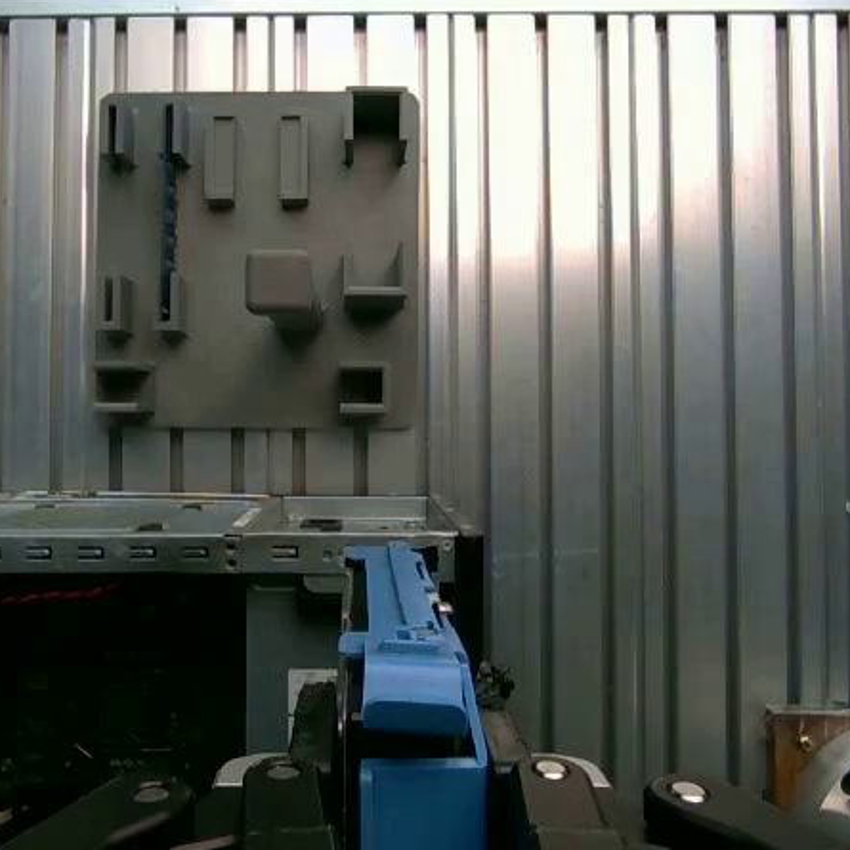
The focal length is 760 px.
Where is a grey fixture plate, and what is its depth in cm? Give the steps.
Location: (214, 344)
Opposite edges: (257, 94), (257, 426)
Apparent size = 426 − 94 = 332 px
Actual size ≈ 21.3 cm
Depth = focal length × actual size / apparent size = 760 × 21.3 / 332 = 48.8 cm
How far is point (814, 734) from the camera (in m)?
0.469
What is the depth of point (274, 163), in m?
0.481
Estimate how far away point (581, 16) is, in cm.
49.5
